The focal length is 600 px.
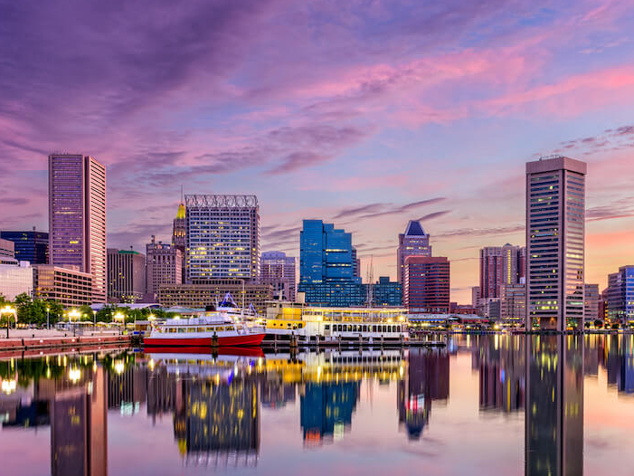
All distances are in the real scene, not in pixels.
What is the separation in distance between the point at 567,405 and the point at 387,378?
1040 inches

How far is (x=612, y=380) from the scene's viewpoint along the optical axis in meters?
74.8

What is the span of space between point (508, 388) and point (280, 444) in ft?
119

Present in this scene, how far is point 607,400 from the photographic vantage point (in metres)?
56.8

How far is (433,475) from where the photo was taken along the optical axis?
30940 mm

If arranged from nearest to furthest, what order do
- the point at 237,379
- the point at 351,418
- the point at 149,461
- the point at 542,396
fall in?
the point at 149,461, the point at 351,418, the point at 542,396, the point at 237,379

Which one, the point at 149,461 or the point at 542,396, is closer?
the point at 149,461

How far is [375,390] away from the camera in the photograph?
212ft

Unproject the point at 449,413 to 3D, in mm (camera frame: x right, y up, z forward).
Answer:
(11198, -14877, 50112)

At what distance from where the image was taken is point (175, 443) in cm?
3913

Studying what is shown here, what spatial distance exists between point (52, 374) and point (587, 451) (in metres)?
63.1

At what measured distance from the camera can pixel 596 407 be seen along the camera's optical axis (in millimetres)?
52235

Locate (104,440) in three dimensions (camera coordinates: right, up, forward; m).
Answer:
(-13.84, -13.26, 39.99)

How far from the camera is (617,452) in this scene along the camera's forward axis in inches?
1392

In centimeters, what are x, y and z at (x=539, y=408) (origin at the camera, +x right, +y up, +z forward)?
(1966, -1511, 5177)

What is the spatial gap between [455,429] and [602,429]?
10.8 m

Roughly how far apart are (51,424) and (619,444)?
130ft

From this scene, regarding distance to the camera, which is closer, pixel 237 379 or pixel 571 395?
pixel 571 395

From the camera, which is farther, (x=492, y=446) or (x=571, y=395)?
(x=571, y=395)

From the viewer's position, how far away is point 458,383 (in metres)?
71.0

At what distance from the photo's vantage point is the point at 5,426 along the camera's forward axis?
146 feet

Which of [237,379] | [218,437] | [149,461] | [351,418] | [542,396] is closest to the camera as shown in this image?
[149,461]

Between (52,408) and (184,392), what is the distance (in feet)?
44.8
